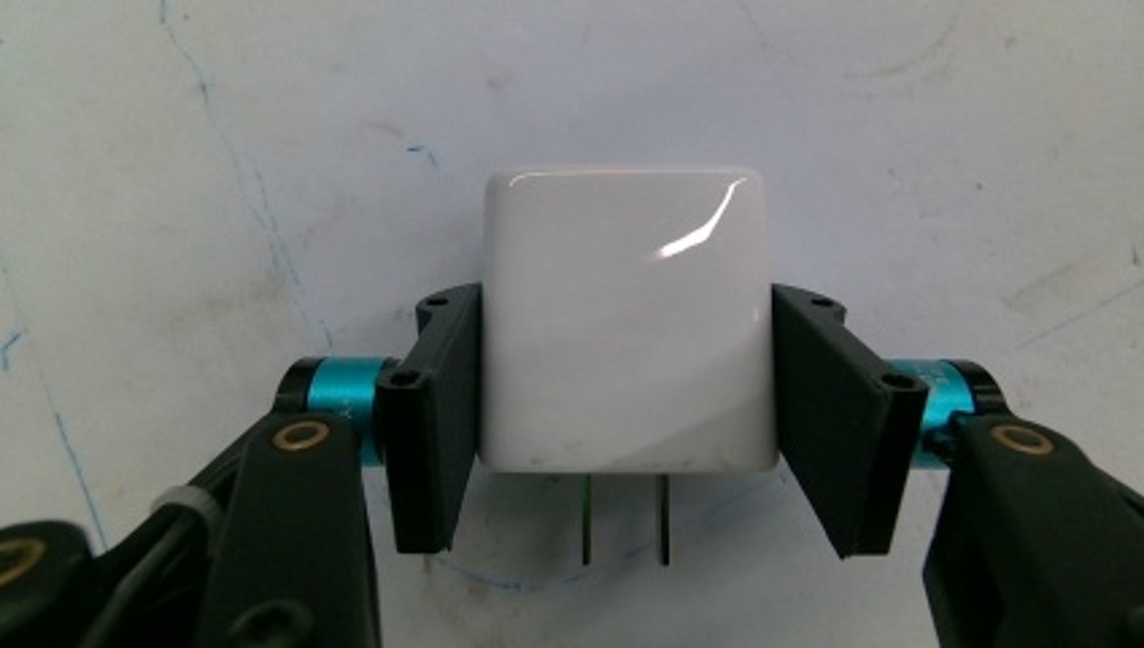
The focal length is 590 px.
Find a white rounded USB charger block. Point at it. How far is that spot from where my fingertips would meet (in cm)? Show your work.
Where the fingertips would meet: pixel (622, 363), depth ≈ 11.4 cm
White rounded USB charger block: pixel (630, 384), depth ≈ 8.1 cm
Ahead = object depth − fingertip depth = 8.1 − 11.4 = -3.3 cm
Right of the fingertips ≈ -0.2 cm
Down from the fingertips ≈ 0.1 cm
Total distance = √(ahead² + right² + down²) = √((-3.3)² + (-0.2)² + 0.1²) = 3.3 cm
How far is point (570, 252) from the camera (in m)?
0.084
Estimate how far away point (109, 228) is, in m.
0.122
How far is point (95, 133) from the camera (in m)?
0.126
